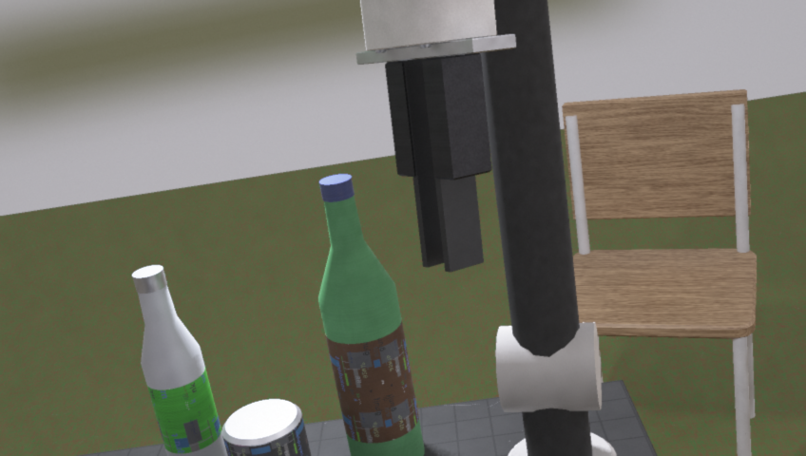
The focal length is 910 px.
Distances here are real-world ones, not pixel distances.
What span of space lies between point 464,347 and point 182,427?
206.7 cm

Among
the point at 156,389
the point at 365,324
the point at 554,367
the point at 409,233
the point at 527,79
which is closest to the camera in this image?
the point at 527,79

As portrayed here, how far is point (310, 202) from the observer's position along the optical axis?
184.99 inches

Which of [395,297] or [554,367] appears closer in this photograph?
[554,367]

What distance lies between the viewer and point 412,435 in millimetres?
908

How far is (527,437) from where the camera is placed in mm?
816

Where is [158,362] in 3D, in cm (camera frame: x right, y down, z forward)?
(-24.2, 13.3, 89.9)

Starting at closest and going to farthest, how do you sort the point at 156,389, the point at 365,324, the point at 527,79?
the point at 527,79 → the point at 365,324 → the point at 156,389

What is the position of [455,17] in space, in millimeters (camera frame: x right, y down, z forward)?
(22, -88, 381)

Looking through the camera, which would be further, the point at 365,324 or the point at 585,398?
the point at 365,324

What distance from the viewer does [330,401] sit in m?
2.75

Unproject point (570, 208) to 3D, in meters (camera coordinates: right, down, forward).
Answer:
(0.737, -0.086, 3.997)

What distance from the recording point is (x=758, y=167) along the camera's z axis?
411.0cm

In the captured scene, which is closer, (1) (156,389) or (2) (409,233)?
(1) (156,389)

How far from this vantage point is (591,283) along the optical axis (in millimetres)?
2145

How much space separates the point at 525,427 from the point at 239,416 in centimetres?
26.3

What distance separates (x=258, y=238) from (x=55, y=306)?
940 millimetres

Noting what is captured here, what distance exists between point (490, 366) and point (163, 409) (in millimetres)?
1958

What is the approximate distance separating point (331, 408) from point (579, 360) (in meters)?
2.02

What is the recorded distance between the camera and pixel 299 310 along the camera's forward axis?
11.238 feet

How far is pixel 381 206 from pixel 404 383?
3.57 meters

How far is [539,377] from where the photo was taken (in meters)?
0.77

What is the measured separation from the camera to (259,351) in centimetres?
315.0
